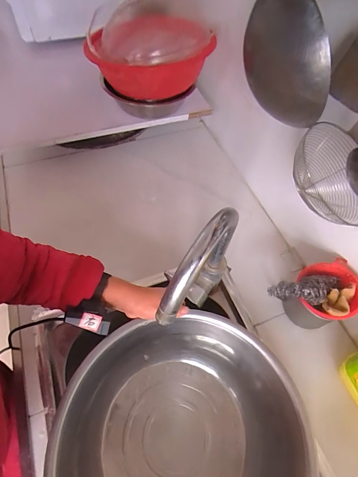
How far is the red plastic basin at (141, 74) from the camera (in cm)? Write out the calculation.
Opposite edges: (83, 46), (216, 46)
True size ~ 29.5 cm
Apparent size = 216 - 83 = 133 px
Focal length ~ 300 px
Depth = focal length * true size / apparent size = 300 * 29.5 / 133 = 66.5 cm
